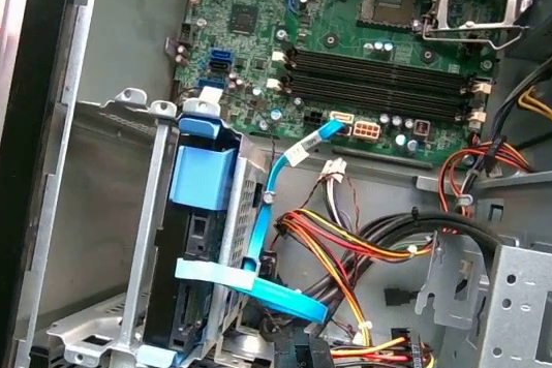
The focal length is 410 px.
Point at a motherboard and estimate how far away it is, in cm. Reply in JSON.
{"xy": [304, 30], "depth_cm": 31.8}
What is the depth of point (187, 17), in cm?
32.9
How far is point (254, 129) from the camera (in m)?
0.324
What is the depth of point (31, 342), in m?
0.180
